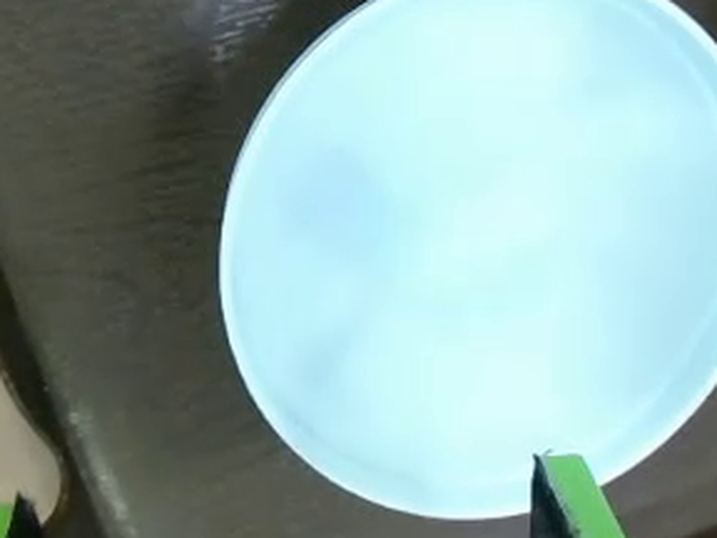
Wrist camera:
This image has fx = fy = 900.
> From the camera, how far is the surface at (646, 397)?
about 19.4 centimetres
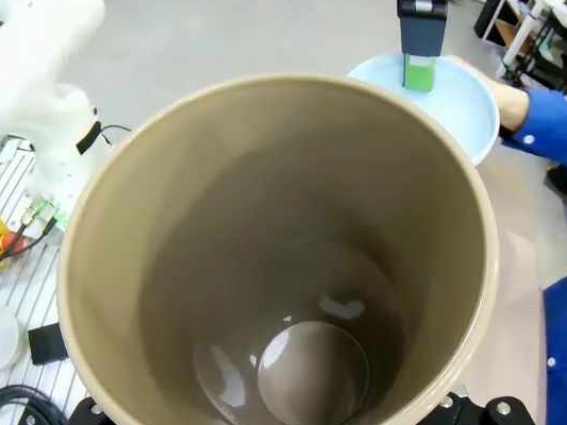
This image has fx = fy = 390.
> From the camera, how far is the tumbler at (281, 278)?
about 16.6 centimetres
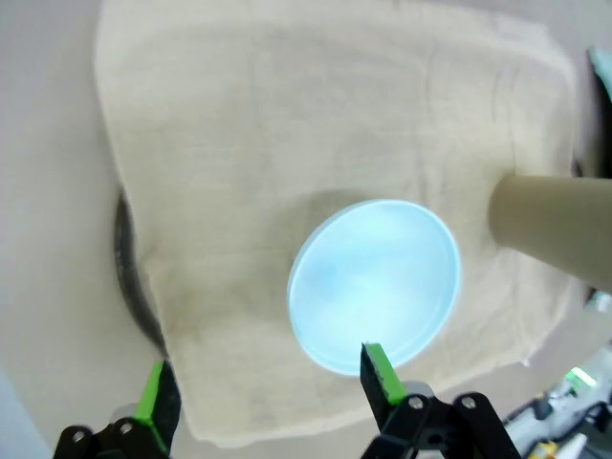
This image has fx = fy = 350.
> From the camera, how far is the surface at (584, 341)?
about 39.5 centimetres
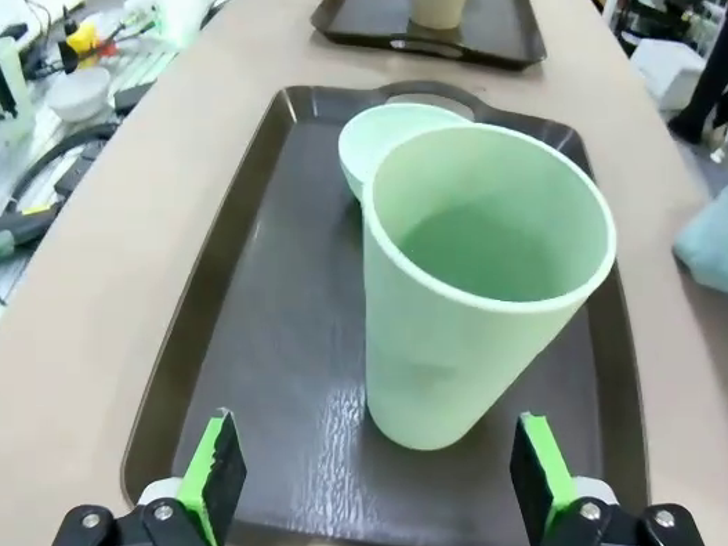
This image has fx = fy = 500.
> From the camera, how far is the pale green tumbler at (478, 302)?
about 13.5 centimetres
